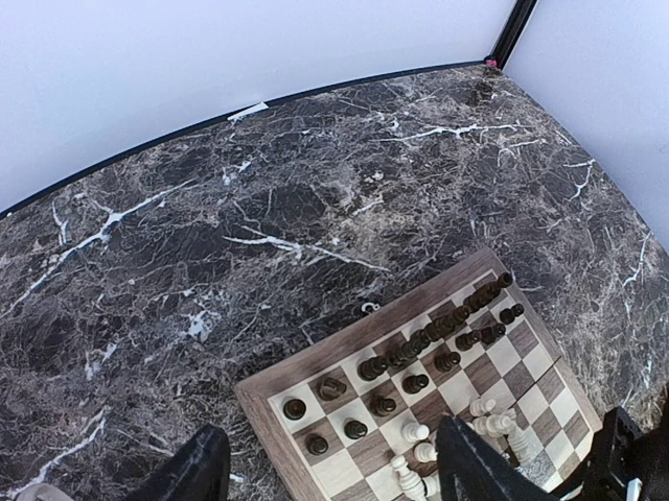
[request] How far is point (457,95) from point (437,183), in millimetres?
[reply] Best guess: 228 mm.
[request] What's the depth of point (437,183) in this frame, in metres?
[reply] About 0.430 m.
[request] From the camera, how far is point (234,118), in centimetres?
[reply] Maybe 44.3 cm.
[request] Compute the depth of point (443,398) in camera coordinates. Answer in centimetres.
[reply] It's roughly 27.5 cm from the lens.
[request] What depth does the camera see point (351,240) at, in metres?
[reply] 0.372 m, roughly.
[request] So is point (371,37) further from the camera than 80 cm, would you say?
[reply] Nope
